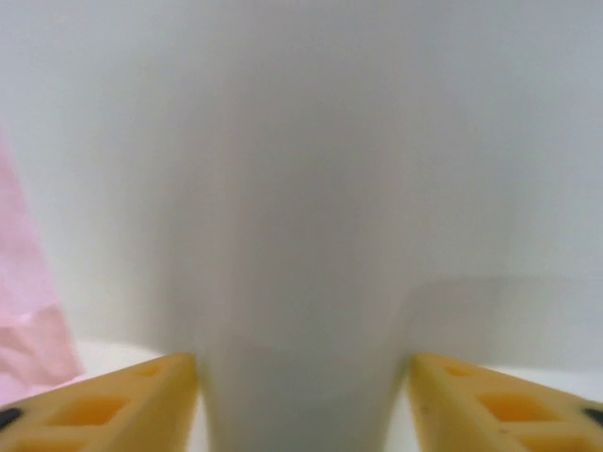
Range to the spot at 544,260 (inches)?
3.5 in
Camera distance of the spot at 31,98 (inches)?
3.3 in
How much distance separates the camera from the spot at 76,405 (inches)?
2.7 in
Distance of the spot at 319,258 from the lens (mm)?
90 mm
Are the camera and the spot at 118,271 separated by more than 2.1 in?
Yes
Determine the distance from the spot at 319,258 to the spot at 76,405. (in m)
0.057 m
